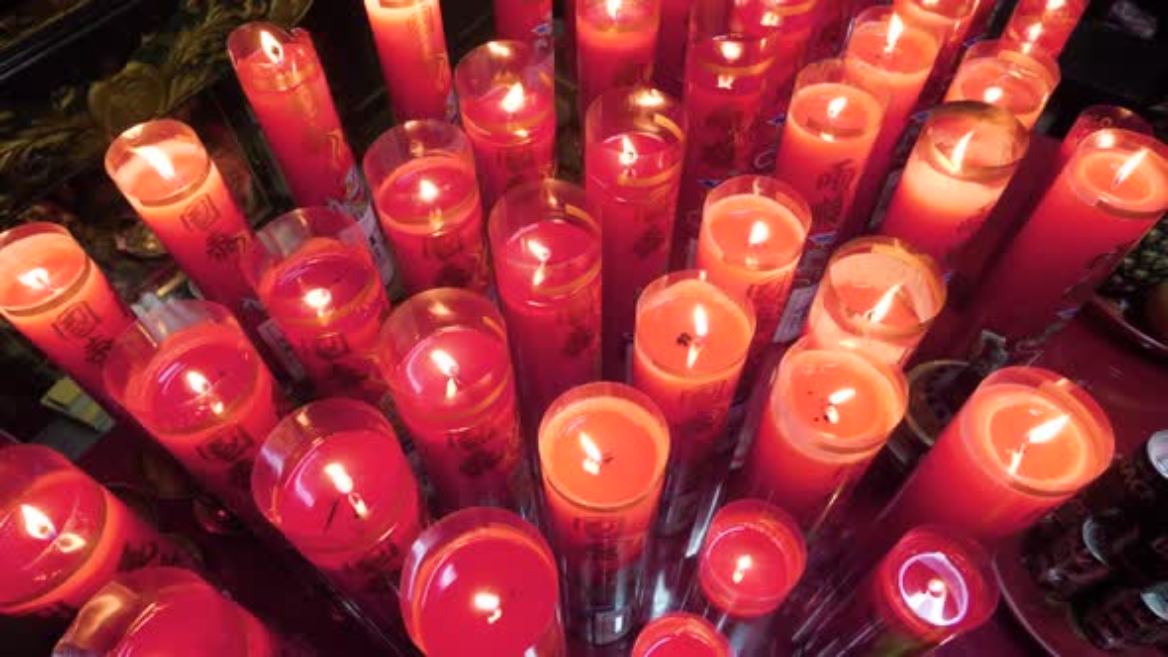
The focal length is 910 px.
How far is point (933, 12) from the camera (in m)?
0.678
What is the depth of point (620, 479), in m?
0.463
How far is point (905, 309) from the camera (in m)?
0.535
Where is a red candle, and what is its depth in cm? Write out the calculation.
Pixel: (632, 200)
Edges: (620, 378), (640, 88)
Span in pixels = √((640 - 620)² + (378 - 88)²) = 291 px
True span ≈ 19.0 cm
Depth = focal length × true span / span in pixels = 910 × 19.0 / 291 = 59.4 cm
